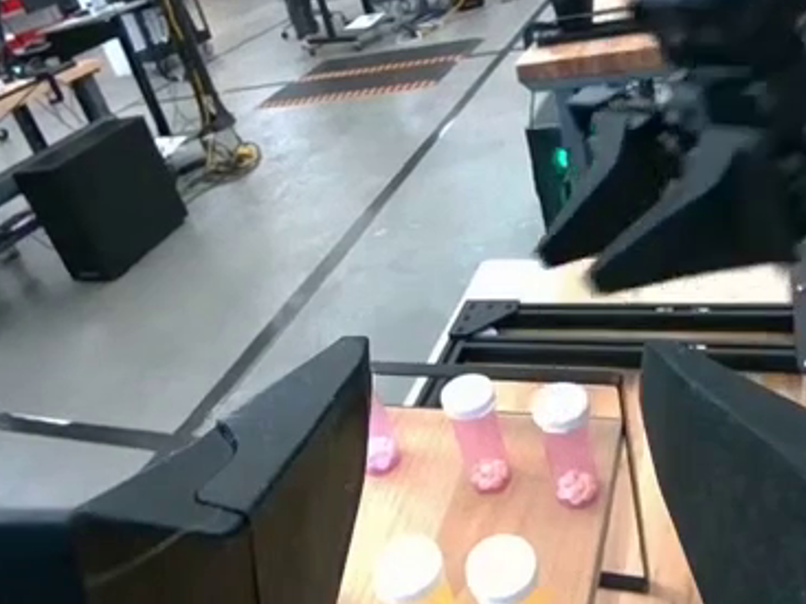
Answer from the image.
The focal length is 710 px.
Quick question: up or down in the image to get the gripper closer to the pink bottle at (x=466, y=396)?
down

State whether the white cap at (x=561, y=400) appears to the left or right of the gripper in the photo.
right

